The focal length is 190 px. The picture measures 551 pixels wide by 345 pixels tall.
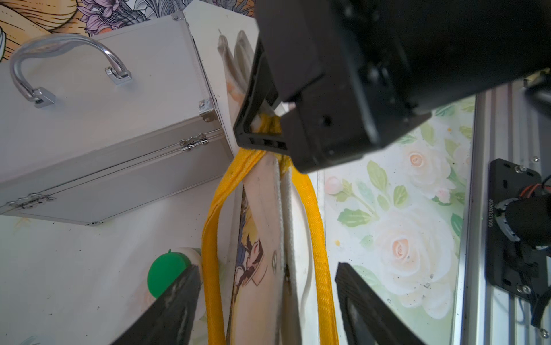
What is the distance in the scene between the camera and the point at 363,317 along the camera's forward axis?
0.072 meters

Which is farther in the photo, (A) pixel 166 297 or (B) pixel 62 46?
(B) pixel 62 46

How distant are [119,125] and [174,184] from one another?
0.410 ft

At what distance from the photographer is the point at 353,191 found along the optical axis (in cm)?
32.6

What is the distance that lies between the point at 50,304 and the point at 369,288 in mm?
427

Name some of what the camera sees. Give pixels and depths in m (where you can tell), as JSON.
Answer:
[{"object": "pouch", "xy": [263, 209]}, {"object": "green disc", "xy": [167, 273], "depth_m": 0.193}, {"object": "silver metal case", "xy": [104, 119], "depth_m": 0.199}]

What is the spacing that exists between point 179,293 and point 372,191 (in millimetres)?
325

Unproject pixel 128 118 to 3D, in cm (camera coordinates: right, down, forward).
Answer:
(-14.5, -4.7, 20.0)

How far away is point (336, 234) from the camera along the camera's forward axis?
302mm

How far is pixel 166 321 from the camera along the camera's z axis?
66 millimetres

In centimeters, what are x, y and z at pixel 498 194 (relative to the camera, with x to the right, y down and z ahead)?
(36.4, 4.1, 30.8)

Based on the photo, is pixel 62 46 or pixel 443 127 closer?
pixel 62 46

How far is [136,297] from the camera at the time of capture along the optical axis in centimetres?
27.7

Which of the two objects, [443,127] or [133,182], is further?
[443,127]

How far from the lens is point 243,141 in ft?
0.400

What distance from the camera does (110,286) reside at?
282 mm

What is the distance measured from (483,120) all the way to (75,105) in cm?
63.6

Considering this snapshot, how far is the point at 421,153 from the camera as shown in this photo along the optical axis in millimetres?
347
